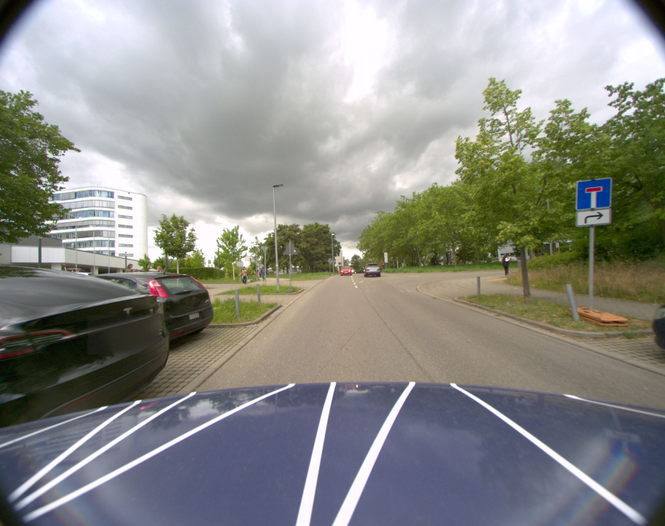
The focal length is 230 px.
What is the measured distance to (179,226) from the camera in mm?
16530

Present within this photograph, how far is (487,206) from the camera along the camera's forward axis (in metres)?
6.77

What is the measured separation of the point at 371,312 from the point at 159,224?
50.7ft

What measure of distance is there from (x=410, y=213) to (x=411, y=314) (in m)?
37.0

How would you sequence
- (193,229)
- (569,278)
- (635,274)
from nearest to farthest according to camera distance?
1. (635,274)
2. (569,278)
3. (193,229)

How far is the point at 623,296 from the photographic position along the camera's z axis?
22.5 ft

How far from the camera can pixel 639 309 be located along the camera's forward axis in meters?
6.30

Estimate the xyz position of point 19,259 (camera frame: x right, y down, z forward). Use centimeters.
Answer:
(-4477, -91, 3331)

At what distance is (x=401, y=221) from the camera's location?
43.4 meters

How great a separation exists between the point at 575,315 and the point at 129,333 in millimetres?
9304

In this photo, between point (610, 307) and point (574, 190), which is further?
point (610, 307)

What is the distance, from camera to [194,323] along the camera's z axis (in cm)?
457

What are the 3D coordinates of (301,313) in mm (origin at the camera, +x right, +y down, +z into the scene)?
(-1137, 1691, 8210)

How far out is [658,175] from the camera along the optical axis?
6.31 metres

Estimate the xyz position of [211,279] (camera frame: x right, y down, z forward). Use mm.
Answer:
(-14154, 1614, 26903)

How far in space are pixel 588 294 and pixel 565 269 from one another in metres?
2.84

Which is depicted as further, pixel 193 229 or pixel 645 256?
pixel 193 229

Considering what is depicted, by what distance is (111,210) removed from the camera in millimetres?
77106

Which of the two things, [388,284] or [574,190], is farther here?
[388,284]

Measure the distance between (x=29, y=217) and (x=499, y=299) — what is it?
88.5 ft

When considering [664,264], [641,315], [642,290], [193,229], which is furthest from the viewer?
[193,229]

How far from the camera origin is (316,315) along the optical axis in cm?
790

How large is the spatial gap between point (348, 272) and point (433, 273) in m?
12.2
